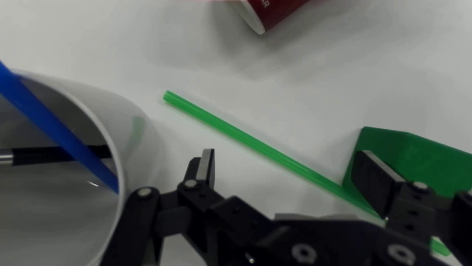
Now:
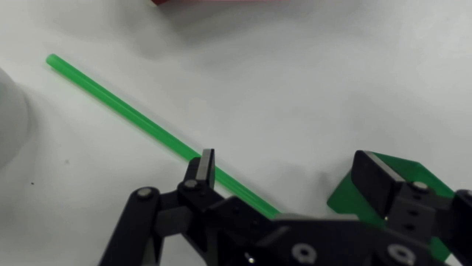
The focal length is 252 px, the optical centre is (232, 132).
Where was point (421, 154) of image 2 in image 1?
out of view
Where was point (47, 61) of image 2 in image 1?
[163, 97]
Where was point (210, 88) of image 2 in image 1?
[309, 100]
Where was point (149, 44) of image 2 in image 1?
[250, 67]
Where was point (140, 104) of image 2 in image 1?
[247, 123]
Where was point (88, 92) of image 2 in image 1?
[201, 118]
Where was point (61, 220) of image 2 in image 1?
hidden
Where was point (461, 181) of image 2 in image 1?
out of view
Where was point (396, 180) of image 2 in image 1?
on the gripper
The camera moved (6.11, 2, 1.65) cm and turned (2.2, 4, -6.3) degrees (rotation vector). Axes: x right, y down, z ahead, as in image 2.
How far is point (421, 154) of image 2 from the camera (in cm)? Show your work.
Match in image 1: out of view, so can't triangulate
Depth by eye ≈ 18.9 cm
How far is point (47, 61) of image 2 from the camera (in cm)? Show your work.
Match in image 1: (163, 97)
Lens distortion: small
Without the rotation = (163, 97) rotated by (-2.2, -4, 6.3) degrees = (148, 98)
Shift in x = 148 − 47 = 101 px
Pixels from centre = 148 − 232 = -84 px
Depth = (focal length × move right − pixels from centre × move ahead) / shift = (252 × 6.11 − (-84) × 1.65) / 101 = (1539.72 − (-138.6)) / 101 = 1678.32 / 101 = 16.6 cm
